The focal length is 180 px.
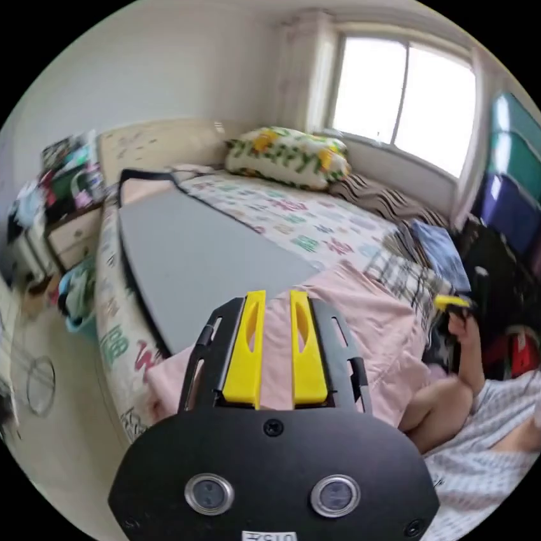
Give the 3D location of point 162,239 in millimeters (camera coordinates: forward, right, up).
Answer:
(756, -508, 154)

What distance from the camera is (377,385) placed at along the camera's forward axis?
0.296m

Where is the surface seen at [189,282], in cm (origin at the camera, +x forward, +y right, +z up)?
(55.8, -27.0, -3.7)

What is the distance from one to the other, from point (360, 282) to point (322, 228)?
526mm

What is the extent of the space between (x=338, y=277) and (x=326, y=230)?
1.691 ft

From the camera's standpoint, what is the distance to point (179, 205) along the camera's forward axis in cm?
112.3

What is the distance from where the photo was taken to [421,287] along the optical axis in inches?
26.08

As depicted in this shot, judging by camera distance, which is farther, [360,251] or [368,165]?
[368,165]

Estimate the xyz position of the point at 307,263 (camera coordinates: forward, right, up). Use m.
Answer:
(0.722, 0.152, 0.031)

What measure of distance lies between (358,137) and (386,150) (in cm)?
39.3

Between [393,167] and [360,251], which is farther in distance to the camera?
[393,167]

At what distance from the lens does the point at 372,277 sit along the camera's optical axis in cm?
66.1

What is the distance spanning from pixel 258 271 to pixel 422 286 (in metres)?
0.775

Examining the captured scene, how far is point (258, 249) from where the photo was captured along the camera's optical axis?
0.750m

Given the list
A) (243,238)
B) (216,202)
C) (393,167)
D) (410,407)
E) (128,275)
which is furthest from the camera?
(393,167)

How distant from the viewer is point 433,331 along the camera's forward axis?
0.579m

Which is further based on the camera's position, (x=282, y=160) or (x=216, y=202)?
(x=282, y=160)

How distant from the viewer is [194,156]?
2003 mm

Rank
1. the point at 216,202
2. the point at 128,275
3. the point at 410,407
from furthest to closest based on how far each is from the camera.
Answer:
the point at 216,202 > the point at 128,275 > the point at 410,407

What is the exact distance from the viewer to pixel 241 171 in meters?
1.960

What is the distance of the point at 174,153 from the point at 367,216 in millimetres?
2348

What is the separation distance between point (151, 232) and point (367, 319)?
3.317 feet

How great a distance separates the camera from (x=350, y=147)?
182.4 cm
